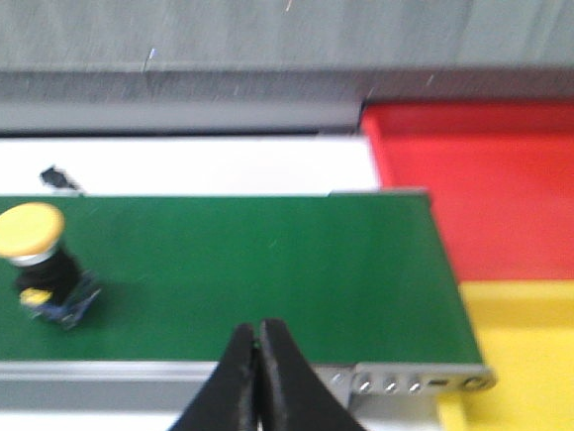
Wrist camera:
Q1. Should the hand be moved left or right to match up with the yellow tray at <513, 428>? Use a full sentence.
A1. Relative to my fingers, the yellow tray is on my right.

Q2. Am I to the right of the yellow button at <27, 228>, meaning I should slide left?
A2. yep

Q3. Should the gripper go up or down in the onboard camera view so it's aimed squarely at the yellow tray? Use a full sentence.
A3. In the wrist camera image, pointing straight at the yellow tray requires the gripper to move down.

